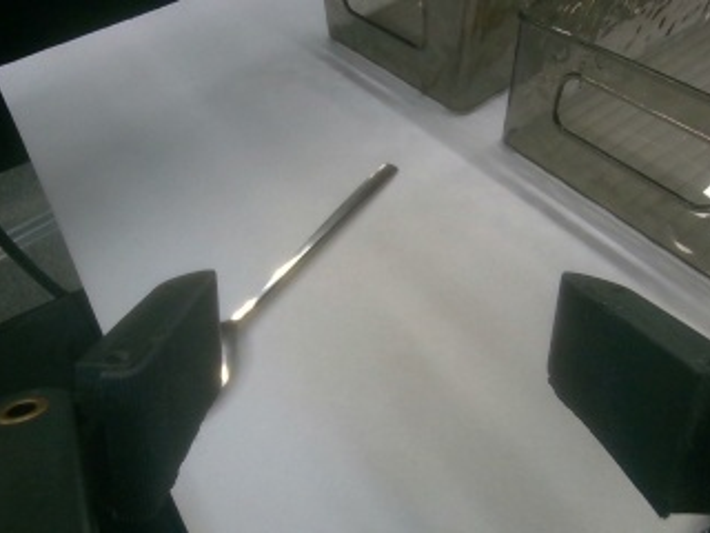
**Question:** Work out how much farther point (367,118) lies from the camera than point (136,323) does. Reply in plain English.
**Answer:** The distance from the camera to point (367,118) minus the distance to point (136,323) comes out to 23.8 cm.

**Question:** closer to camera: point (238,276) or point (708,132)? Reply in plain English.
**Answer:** Looking at point (238,276) and point (708,132), the camera sits closer to point (708,132).

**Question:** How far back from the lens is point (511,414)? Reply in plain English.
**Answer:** Looking through the camera, point (511,414) is about 19.3 cm away.

